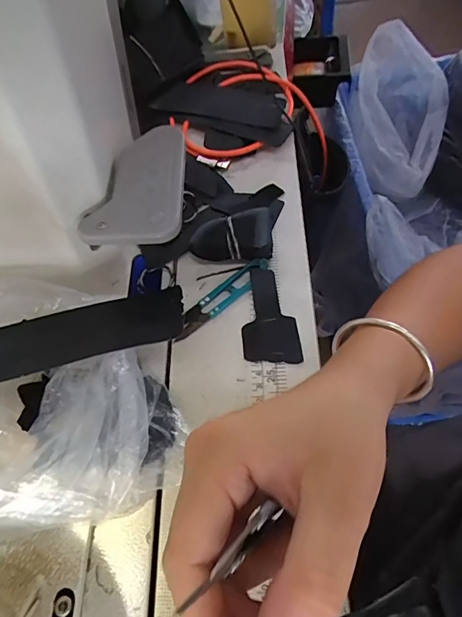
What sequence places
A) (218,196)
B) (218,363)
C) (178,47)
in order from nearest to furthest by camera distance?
(218,363)
(218,196)
(178,47)

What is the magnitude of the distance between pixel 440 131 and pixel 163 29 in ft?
1.386

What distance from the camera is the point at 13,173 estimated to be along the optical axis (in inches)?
9.63

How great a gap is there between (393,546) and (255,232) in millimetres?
318

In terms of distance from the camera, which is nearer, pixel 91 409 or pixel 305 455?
pixel 305 455

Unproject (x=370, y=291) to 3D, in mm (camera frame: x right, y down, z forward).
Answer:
(215, -26, 640)

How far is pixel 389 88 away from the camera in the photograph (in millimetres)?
710

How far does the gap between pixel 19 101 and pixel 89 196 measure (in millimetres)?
76

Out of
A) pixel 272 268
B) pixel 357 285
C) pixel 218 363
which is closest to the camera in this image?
pixel 218 363

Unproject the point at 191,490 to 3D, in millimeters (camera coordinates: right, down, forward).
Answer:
(-14, 64, 145)

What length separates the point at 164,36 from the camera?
1.745 feet

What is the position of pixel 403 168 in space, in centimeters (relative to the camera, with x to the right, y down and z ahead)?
(25.6, -20.9, 61.8)

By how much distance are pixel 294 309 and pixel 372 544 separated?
24.2 centimetres

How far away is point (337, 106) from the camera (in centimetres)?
69.0

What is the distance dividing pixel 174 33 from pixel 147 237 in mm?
388

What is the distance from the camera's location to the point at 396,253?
0.529m

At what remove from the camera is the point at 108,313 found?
1.009ft

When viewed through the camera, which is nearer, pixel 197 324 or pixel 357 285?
pixel 197 324

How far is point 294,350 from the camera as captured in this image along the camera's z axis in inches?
12.69

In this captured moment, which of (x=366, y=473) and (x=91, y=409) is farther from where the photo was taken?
(x=91, y=409)

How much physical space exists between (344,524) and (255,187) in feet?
1.113

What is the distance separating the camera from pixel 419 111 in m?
0.710

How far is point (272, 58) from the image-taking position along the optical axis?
512mm
